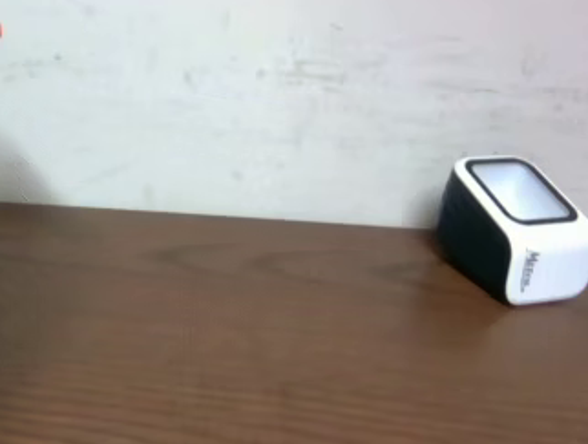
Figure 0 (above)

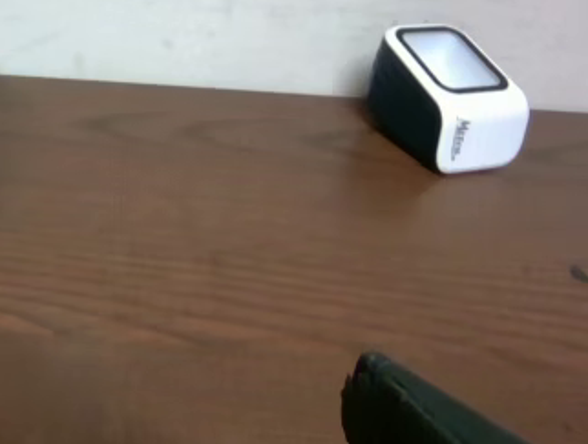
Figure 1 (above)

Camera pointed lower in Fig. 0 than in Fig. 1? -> No.
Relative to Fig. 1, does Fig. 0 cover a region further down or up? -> Up.
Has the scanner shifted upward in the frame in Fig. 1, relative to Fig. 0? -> Yes.
